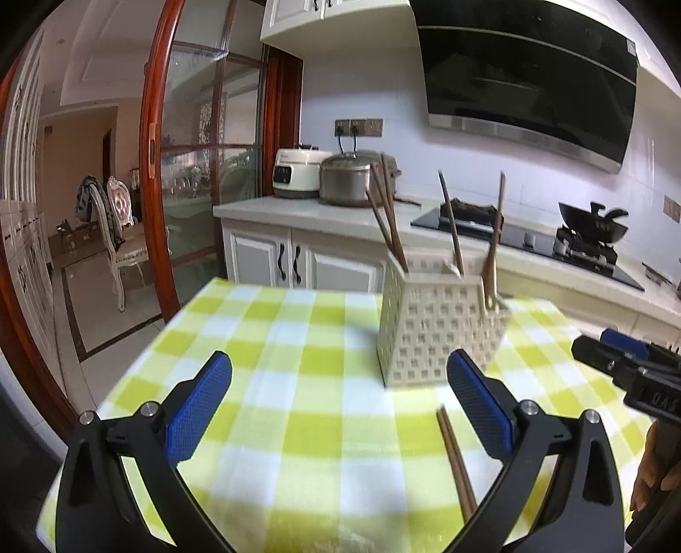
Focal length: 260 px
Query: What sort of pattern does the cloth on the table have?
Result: It has a yellow-green and white checked pattern.
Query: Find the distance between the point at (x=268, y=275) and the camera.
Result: ~96.0 cm
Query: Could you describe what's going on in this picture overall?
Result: This is a kitchen, with a gripper reaching over a table covered in a checked cloth where a pale perforated basket holds several chopsticks. Behind it, a white counter carries a cooker, a metal pot and a gas stove with a black pan under a dark range hood. On the left, a wood-framed glass door opens to another room with an ornate chair.
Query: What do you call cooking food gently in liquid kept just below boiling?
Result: Simmering
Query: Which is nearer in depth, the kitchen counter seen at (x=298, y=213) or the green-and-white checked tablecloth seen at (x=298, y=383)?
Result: the green-and-white checked tablecloth
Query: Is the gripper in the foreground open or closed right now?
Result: The gripper is open.
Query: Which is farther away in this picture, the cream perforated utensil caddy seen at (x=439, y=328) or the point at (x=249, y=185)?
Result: the point at (x=249, y=185)
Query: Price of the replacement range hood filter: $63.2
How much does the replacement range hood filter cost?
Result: The replacement range hood filter costs $63.2.
